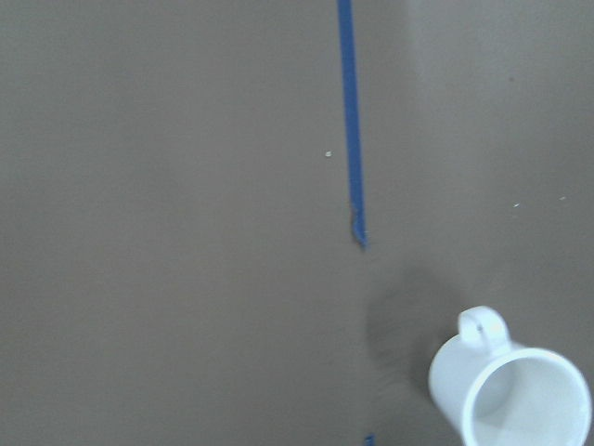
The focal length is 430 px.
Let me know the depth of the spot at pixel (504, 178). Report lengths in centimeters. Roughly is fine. 32 centimeters
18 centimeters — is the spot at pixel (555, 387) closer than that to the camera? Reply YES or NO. NO
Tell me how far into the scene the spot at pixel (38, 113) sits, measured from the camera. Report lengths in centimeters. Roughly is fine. 29 centimeters
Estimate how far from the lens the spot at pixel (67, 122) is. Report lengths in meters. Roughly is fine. 0.30 meters
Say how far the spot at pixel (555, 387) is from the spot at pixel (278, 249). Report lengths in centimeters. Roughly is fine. 20 centimeters
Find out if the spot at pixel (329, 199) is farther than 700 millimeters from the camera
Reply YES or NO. NO
